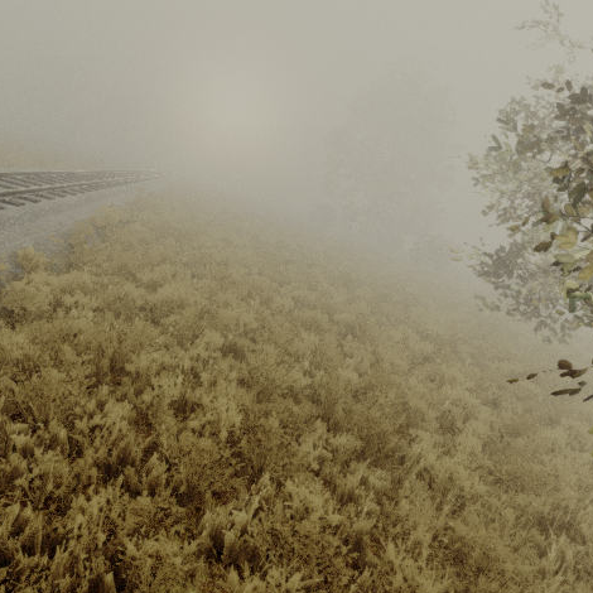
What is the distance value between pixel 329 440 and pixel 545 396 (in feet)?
22.7

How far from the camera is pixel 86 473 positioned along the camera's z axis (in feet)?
10.4

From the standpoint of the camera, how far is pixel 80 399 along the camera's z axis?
13.6 feet

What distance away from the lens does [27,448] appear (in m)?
3.58

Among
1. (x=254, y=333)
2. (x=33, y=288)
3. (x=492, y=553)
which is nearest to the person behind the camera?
(x=492, y=553)

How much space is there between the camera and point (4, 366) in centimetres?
416

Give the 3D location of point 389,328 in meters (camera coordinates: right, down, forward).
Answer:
(2.41, 0.80, 10.86)

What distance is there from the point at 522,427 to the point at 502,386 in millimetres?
2114

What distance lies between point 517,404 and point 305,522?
6649 mm

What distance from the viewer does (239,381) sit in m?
5.76

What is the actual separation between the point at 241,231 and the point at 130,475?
16513 millimetres

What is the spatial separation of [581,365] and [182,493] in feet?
45.7

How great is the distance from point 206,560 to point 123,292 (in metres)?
4.50

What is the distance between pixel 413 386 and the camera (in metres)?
7.47

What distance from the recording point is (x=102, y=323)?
18.6 feet

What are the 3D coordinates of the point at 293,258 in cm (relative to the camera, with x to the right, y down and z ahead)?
(-17, -175, 1763)

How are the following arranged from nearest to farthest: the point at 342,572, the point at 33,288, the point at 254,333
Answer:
the point at 342,572 → the point at 33,288 → the point at 254,333

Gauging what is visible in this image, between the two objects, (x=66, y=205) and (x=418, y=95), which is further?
(x=418, y=95)

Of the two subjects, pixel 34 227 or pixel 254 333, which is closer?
pixel 254 333

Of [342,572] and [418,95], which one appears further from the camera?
[418,95]

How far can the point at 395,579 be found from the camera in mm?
3216

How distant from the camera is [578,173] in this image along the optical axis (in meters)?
3.61
